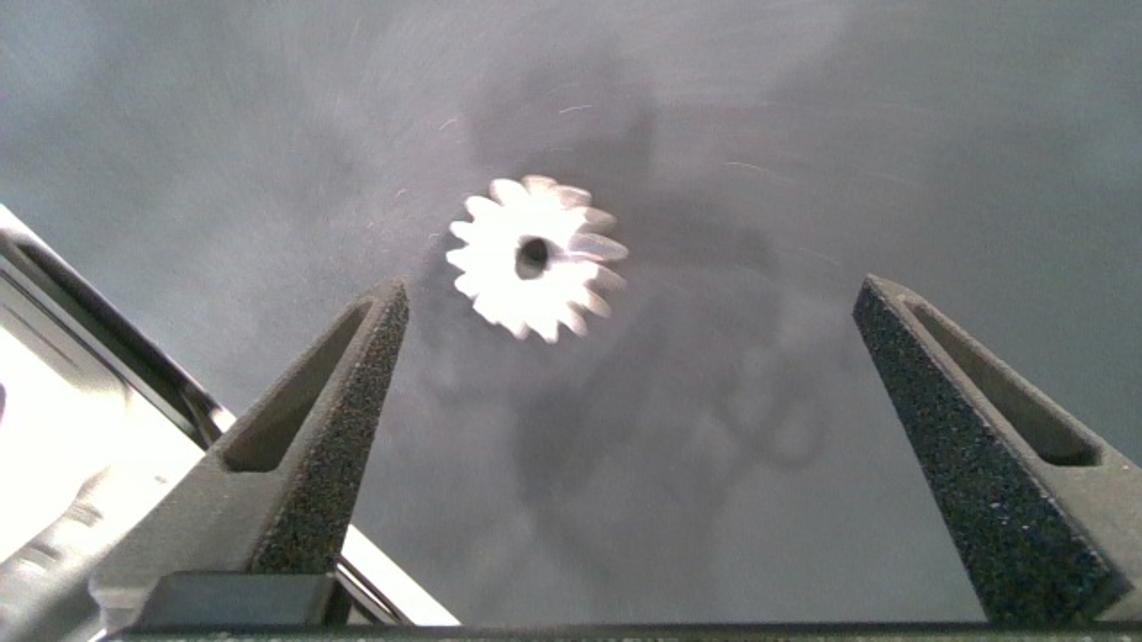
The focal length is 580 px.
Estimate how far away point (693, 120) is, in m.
0.193
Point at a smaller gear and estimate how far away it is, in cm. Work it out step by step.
Pixel: (537, 250)
Opposite edges: (465, 221), (602, 290)
Size in pixels = √((602 - 465)² + (290 - 221)²) = 153 px
Real size ≈ 4.8 cm
Distance from the camera = focal length · real size / size in pixels = 580 · 4.8 / 153 = 18.2 cm
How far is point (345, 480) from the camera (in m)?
0.092
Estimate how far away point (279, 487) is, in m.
0.074
